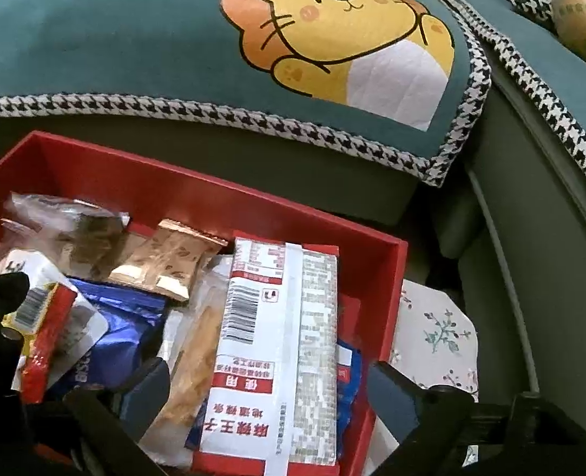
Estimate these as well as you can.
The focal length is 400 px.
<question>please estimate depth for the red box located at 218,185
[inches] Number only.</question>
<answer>10</answer>
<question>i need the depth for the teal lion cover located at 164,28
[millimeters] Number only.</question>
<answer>339</answer>
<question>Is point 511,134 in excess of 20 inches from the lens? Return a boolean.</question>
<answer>False</answer>
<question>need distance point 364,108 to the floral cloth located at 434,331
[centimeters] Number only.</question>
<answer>22</answer>
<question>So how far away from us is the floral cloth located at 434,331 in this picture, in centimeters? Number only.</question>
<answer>28</answer>
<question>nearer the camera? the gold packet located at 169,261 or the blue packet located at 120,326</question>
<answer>blue packet</answer>
